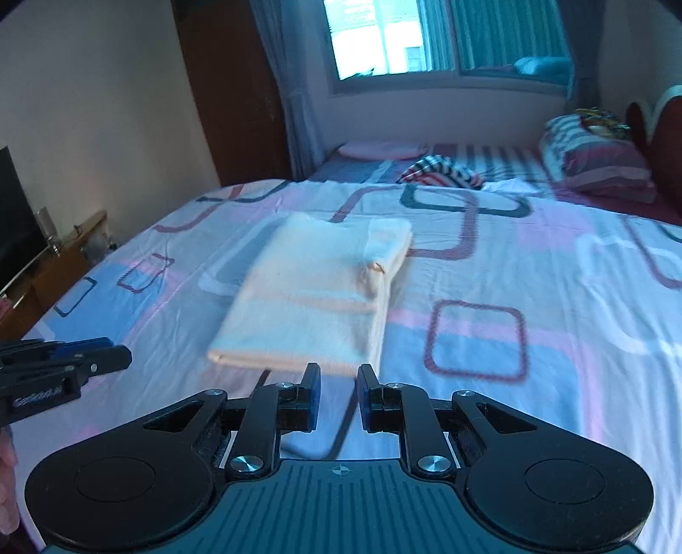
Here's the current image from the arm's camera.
closest to cam between pixel (302, 249) and pixel (482, 80)?
=> Pixel (302, 249)
closest to cam between pixel (584, 168) and pixel (372, 324)?
=> Pixel (372, 324)
closest to cam between pixel (408, 107) and pixel (519, 157)?
=> Pixel (519, 157)
Need depth of pixel (243, 411) from the camera.
=> 0.081 m
